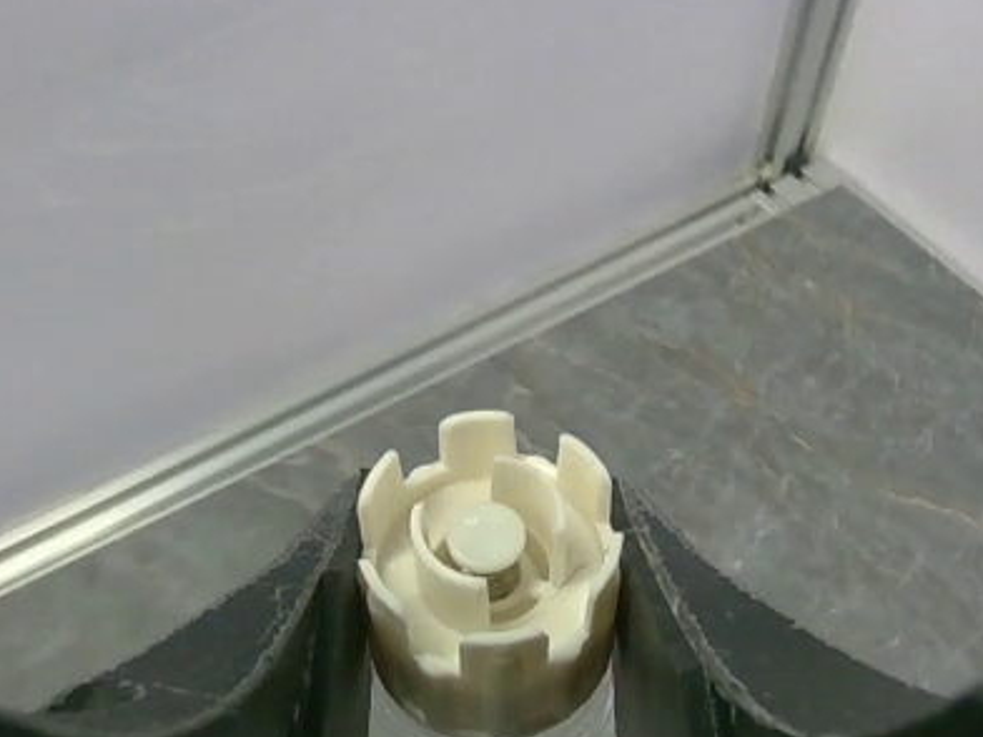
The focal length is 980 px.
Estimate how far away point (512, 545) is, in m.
0.113
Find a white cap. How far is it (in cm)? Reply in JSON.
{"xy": [490, 570], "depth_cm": 11.1}
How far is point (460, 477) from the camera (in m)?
0.123
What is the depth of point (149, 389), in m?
0.540
